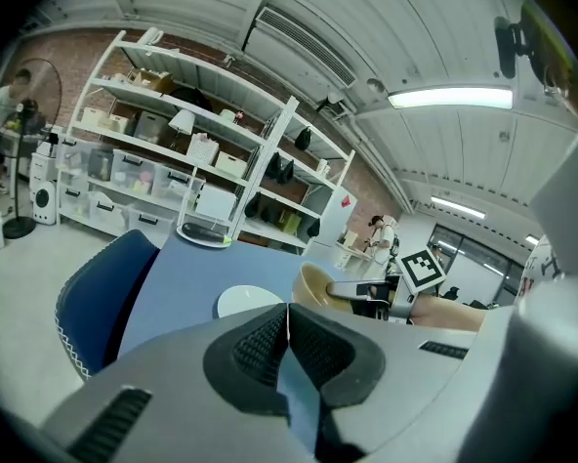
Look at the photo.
(1) Locate a bowl and estimate the distance from the camera (m).
Solution: <313, 284>, 0.25 metres
(2) the depth at point <294, 161>? I need it in m.
Solution: 1.41 metres, roughly.
